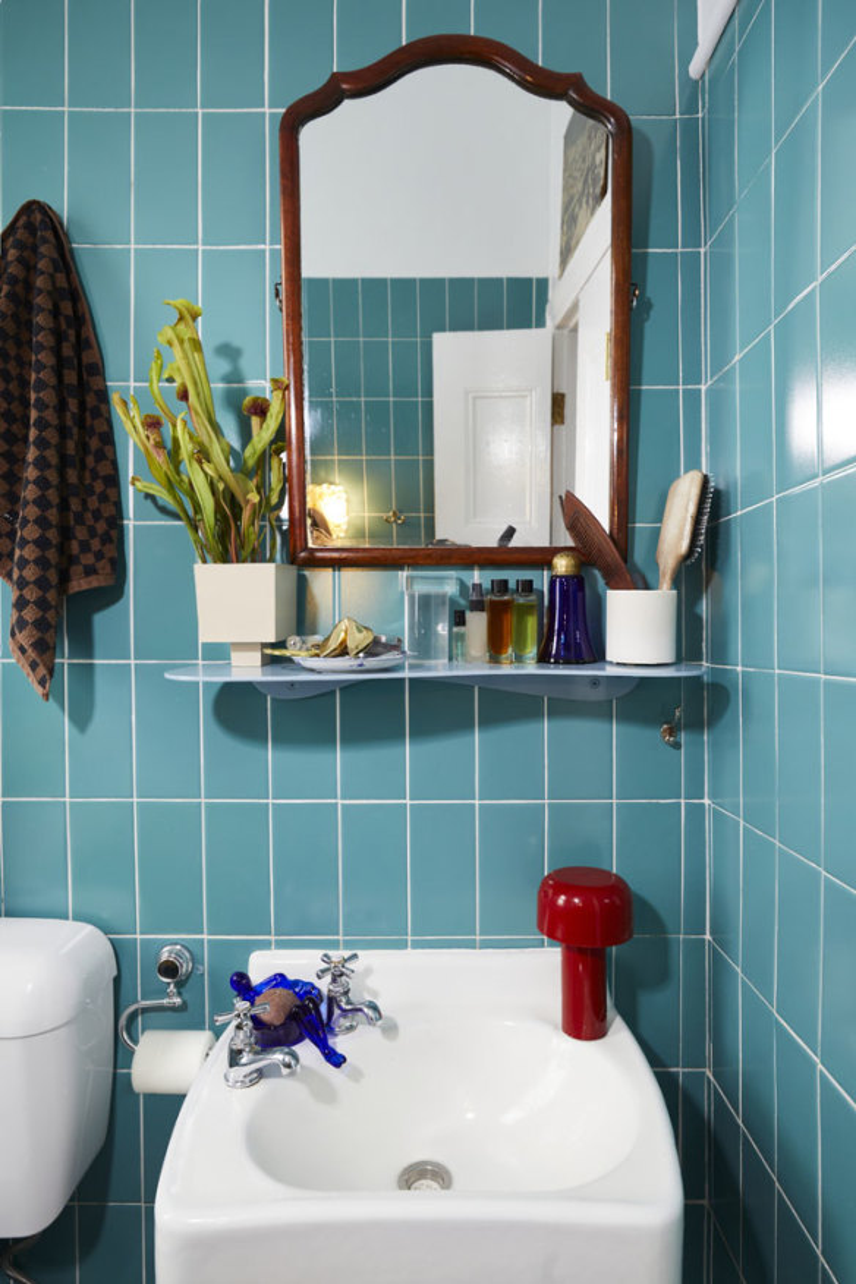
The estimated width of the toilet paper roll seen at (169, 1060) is 0.09 m.
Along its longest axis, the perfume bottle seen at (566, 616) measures 0.14 m.
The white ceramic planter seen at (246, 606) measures 0.12 m across.
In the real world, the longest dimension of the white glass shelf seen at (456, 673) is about 0.69 m.
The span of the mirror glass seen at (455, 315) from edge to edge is 0.40 m.
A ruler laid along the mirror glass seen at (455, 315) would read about 0.63 m.
